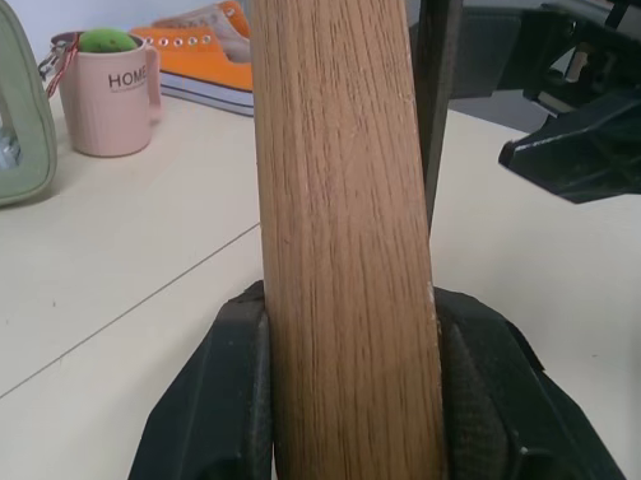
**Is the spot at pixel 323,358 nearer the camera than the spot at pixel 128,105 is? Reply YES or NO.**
YES

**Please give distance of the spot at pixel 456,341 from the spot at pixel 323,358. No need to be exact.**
2 centimeters

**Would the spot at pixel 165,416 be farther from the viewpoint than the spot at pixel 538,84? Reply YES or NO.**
NO

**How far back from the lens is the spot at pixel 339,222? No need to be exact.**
8 centimeters

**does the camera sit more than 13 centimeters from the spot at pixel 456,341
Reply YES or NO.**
NO

